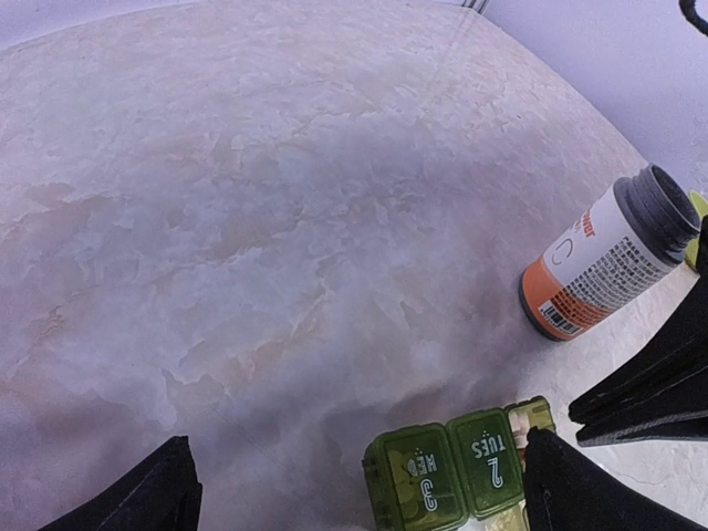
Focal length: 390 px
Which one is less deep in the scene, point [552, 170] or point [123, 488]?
point [123, 488]
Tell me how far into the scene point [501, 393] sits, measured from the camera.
about 17.5 cm
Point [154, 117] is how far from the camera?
about 20.0 cm
